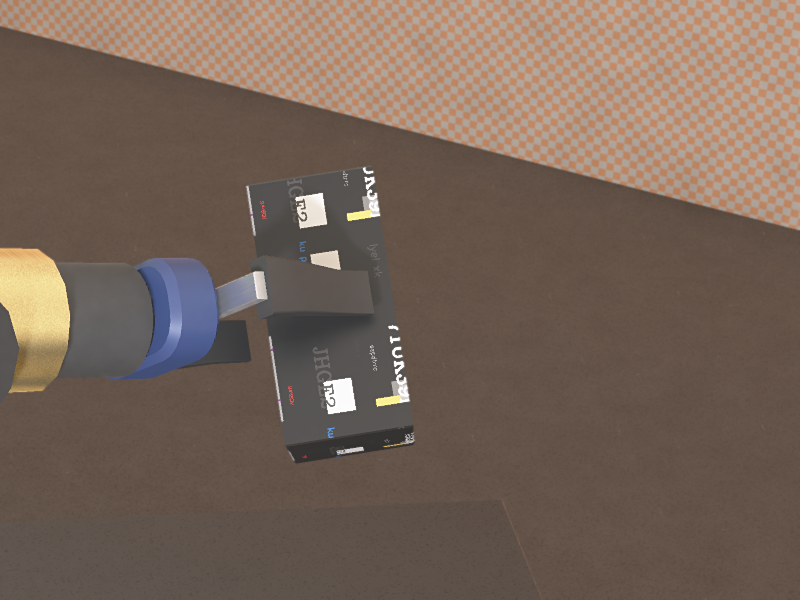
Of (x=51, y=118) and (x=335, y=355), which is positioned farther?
(x=51, y=118)

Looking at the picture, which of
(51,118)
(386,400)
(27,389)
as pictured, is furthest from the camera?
(51,118)

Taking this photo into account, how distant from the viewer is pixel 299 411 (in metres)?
1.062

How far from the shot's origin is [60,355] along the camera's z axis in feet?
3.203

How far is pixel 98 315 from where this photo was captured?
3.251 feet

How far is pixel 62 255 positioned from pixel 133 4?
2.690 ft

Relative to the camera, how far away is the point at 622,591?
2628 mm

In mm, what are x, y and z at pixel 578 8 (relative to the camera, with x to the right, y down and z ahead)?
(284, -463, 3601)

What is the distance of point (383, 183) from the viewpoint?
3633 mm

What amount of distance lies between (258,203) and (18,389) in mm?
163

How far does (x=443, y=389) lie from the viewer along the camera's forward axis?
119.49 inches

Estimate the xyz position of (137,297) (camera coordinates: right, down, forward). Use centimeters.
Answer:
(-11.7, -0.1, 100.6)

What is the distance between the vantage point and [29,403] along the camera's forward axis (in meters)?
2.938

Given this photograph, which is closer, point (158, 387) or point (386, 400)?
point (386, 400)

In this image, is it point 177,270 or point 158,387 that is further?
point 158,387

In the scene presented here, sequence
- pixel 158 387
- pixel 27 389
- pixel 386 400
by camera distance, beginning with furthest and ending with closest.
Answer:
pixel 158 387, pixel 386 400, pixel 27 389

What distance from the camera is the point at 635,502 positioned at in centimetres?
280.5

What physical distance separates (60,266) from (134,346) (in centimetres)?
4.8

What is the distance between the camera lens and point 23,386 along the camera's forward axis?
0.981 m

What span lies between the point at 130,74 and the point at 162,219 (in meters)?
0.608

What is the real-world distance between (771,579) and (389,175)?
1.216 metres

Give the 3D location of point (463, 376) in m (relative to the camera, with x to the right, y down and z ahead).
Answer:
(0.086, 0.104, 3.071)

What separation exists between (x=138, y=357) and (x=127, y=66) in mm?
3071
